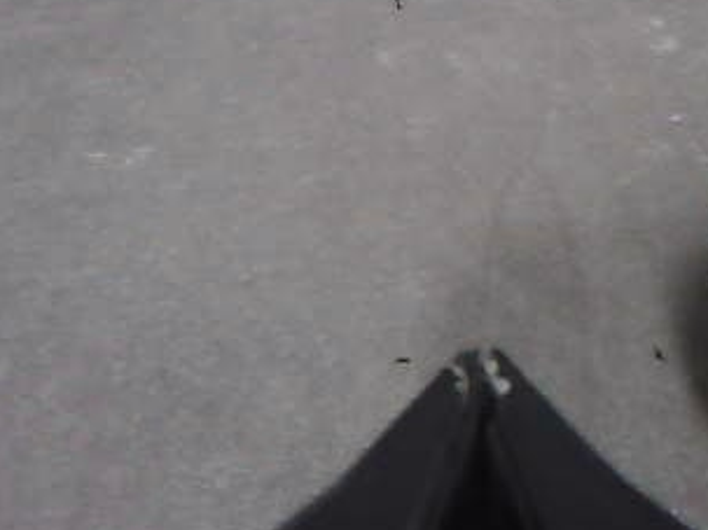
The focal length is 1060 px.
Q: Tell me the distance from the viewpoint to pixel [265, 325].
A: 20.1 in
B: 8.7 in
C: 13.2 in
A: C
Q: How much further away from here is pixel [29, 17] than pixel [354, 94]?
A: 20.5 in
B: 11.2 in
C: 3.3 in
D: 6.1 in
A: C
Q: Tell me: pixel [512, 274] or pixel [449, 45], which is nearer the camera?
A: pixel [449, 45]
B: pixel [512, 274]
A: B
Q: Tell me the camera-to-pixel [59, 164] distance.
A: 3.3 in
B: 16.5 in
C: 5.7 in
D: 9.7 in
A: B
